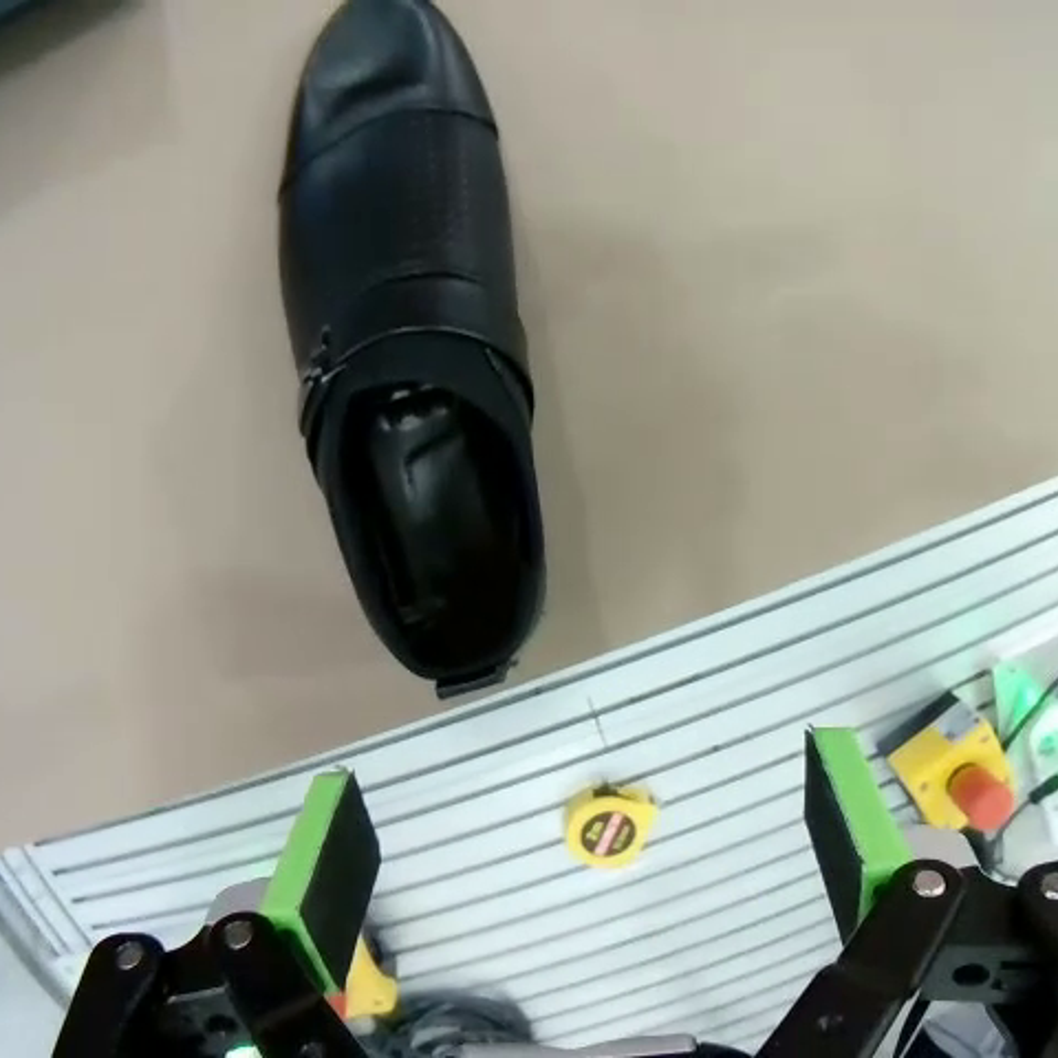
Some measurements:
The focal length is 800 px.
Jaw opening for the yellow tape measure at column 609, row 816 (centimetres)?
5.8
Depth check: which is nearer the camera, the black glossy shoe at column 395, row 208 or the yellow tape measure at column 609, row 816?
black glossy shoe
